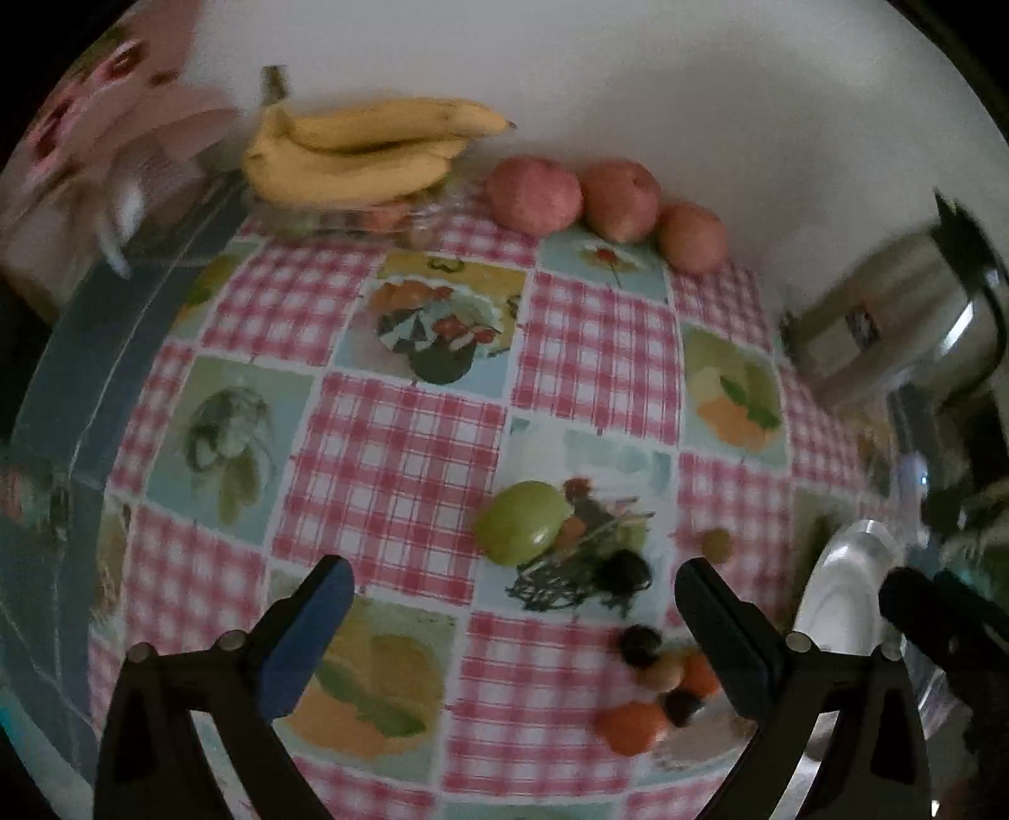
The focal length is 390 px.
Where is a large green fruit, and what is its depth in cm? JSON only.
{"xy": [523, 519], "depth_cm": 18.8}
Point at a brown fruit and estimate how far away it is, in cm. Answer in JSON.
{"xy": [692, 234], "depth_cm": 28.0}
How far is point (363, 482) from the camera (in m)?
0.215
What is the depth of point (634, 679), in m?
0.200
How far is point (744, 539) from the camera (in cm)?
24.1
